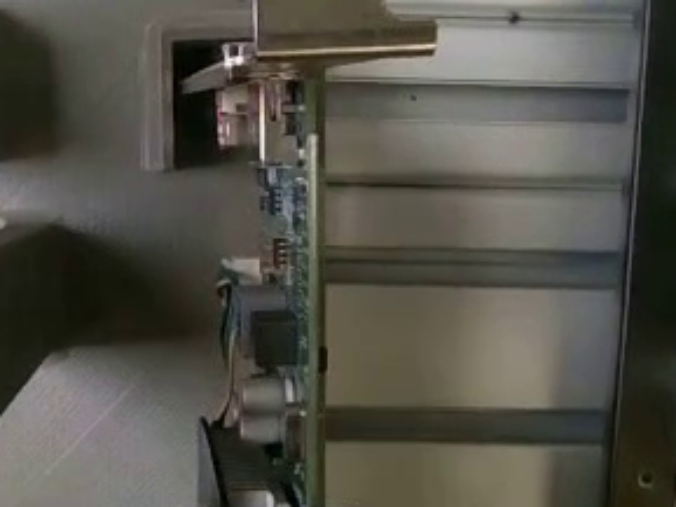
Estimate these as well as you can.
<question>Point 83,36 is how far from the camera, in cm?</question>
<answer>20.5 centimeters from the camera.</answer>
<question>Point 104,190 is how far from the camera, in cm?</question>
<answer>20.8 centimeters from the camera.</answer>
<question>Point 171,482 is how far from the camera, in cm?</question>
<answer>21.8 centimeters from the camera.</answer>
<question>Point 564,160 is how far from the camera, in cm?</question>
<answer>23.3 centimeters from the camera.</answer>
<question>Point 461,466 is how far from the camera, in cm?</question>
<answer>23.7 centimeters from the camera.</answer>
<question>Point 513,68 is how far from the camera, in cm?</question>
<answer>22.9 centimeters from the camera.</answer>
